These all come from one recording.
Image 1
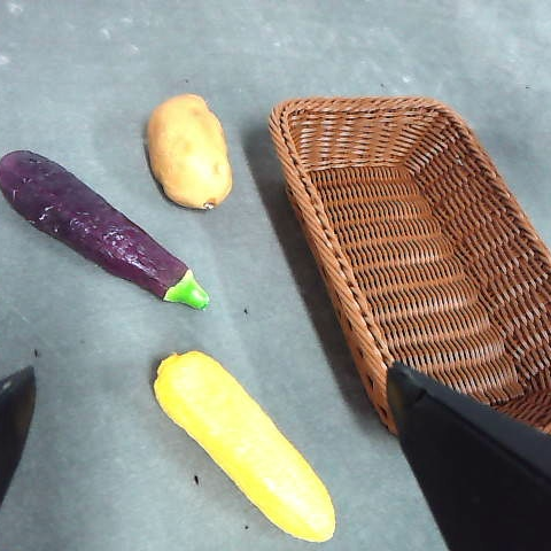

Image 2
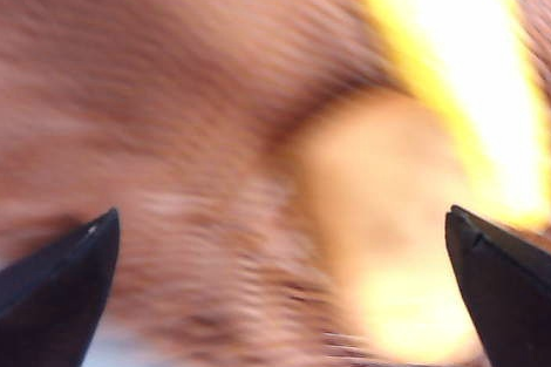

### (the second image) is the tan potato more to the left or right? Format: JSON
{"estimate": "right"}

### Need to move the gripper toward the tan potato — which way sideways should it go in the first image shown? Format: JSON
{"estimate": "left"}

